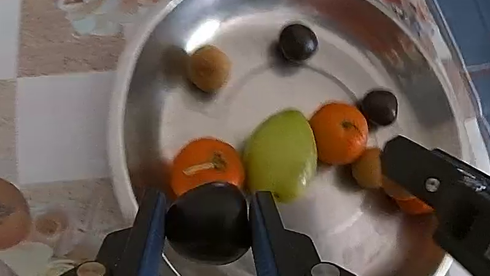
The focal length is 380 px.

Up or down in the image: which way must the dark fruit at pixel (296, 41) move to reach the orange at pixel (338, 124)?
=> down
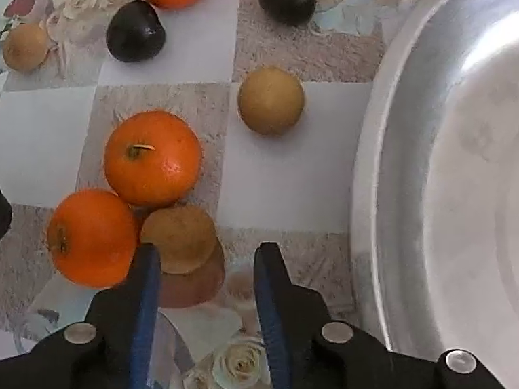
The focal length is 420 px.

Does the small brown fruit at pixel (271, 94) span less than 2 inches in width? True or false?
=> true
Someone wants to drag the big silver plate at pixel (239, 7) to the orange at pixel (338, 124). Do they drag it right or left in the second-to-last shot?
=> right
